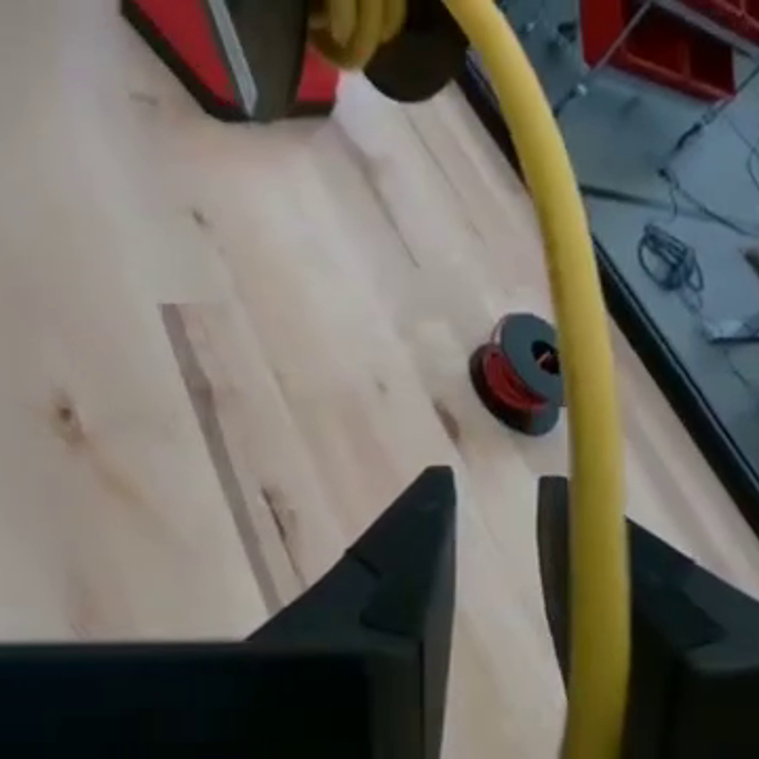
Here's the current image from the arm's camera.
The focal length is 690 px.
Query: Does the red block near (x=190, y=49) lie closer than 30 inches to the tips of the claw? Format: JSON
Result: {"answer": true}
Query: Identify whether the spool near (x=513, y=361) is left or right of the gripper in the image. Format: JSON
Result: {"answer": "right"}
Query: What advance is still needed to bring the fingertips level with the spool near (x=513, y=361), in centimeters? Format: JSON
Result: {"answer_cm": 26.9}
